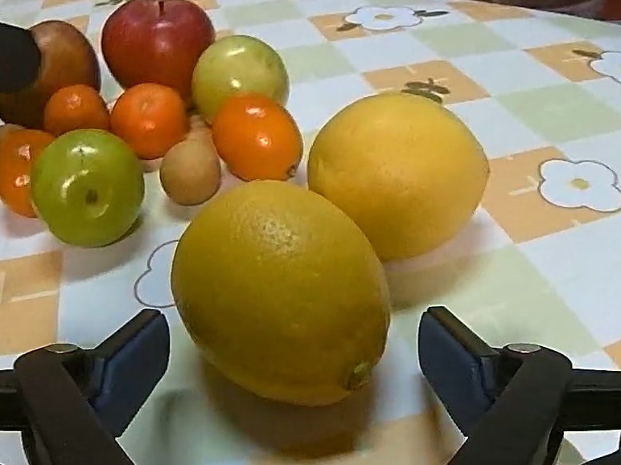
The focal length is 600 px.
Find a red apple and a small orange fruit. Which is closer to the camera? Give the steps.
Red apple: at (151, 38), depth: about 30.8 cm
Small orange fruit: at (254, 133), depth: about 25.8 cm
Compare the depths: 25.8 < 30.8
Closer: small orange fruit
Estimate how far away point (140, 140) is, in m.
0.290
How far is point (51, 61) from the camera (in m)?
0.302
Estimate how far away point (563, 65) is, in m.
0.356
